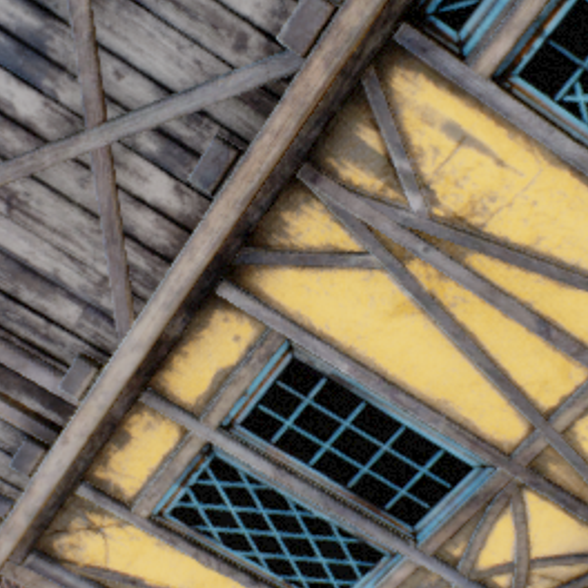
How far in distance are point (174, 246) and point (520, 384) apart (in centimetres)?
183

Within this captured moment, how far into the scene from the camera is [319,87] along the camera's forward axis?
2699 millimetres

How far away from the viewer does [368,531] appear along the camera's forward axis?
408 cm

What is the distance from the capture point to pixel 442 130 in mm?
3037

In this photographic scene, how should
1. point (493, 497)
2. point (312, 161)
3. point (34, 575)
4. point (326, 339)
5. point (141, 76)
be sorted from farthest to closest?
1. point (34, 575)
2. point (493, 497)
3. point (326, 339)
4. point (312, 161)
5. point (141, 76)

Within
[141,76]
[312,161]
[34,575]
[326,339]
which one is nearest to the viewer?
[141,76]

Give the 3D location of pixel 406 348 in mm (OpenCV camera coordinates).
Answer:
(553, 257, 3556)

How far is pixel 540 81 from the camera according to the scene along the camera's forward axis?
2.91m

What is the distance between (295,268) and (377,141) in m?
0.73

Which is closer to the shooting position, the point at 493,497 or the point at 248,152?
the point at 248,152

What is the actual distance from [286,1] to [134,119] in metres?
0.77

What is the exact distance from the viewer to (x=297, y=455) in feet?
12.9

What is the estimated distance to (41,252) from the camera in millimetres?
3199

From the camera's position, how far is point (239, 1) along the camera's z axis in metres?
2.62

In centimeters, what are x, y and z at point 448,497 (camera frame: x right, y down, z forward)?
(83, 108, 396)

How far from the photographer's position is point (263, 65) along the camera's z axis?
2.70 metres

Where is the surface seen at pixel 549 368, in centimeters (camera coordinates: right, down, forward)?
(124, 35, 353)

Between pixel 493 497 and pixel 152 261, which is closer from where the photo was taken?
pixel 152 261

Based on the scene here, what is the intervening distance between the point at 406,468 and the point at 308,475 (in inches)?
20.9

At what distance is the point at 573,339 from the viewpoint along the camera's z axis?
11.2ft

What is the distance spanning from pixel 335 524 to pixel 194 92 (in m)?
2.56

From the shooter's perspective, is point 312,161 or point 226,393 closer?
point 312,161

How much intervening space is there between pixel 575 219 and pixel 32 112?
2.39m
